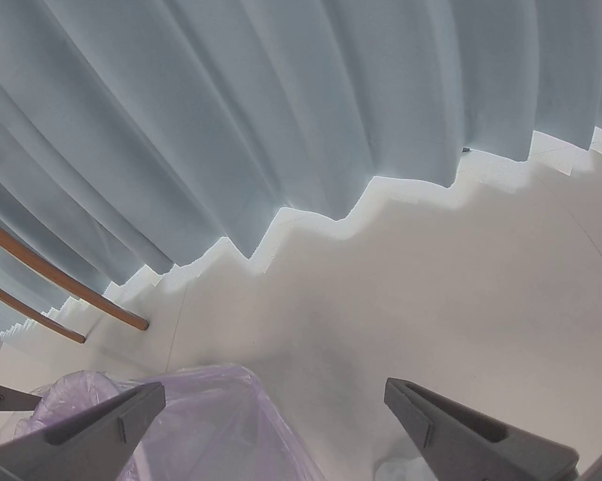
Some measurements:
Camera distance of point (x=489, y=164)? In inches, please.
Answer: 17.3 in.
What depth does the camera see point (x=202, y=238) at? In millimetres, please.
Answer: 528 mm.
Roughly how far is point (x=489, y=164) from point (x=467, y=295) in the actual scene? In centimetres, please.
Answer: 32.0 cm.
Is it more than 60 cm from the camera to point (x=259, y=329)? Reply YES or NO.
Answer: NO.
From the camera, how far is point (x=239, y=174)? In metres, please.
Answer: 0.433 m.
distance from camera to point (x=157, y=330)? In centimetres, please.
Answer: 47.2 cm.
